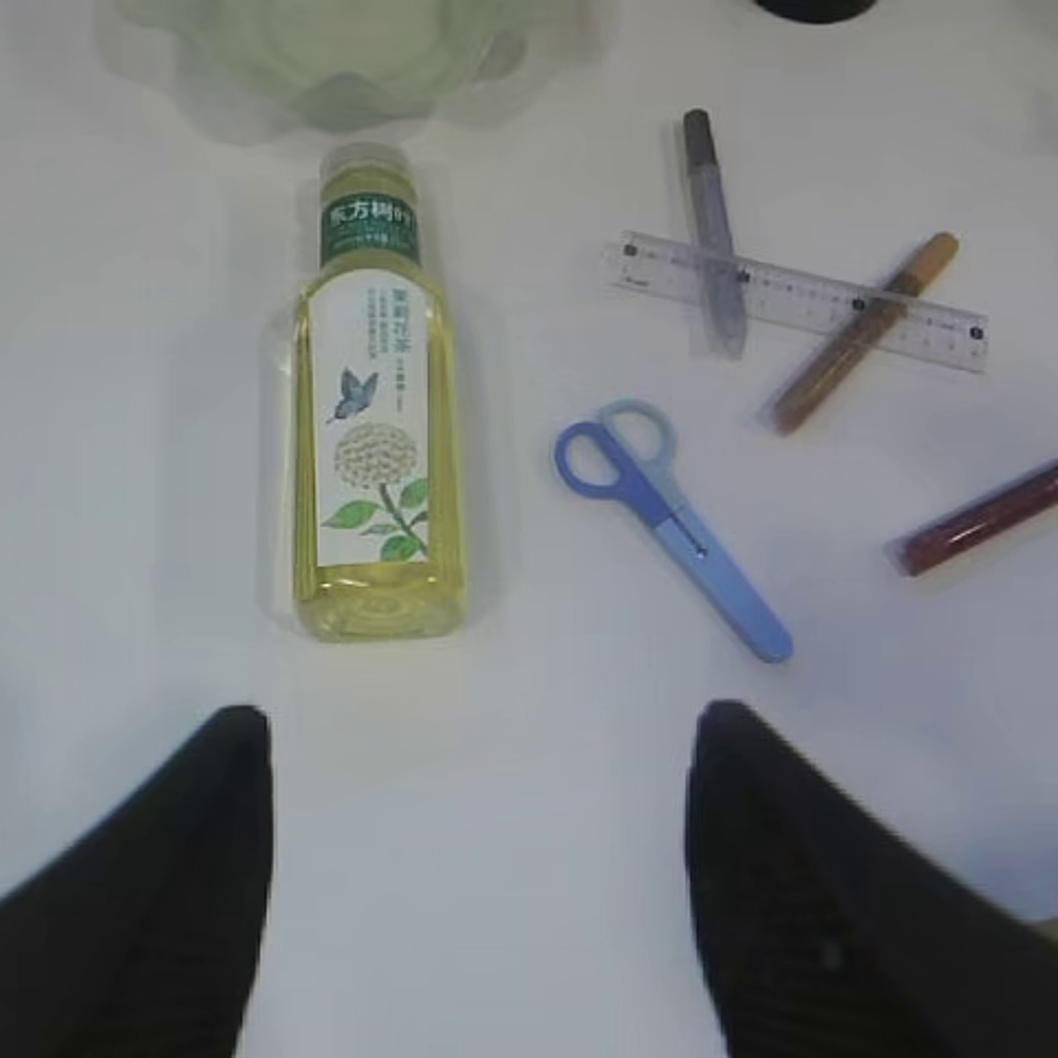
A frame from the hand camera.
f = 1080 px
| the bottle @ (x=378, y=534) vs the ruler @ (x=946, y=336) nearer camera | bottle |
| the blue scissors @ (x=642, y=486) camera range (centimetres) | 44 |
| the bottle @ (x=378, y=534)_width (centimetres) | 6 |
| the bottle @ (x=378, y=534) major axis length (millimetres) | 202 |
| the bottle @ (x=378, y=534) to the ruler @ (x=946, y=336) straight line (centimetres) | 27 |
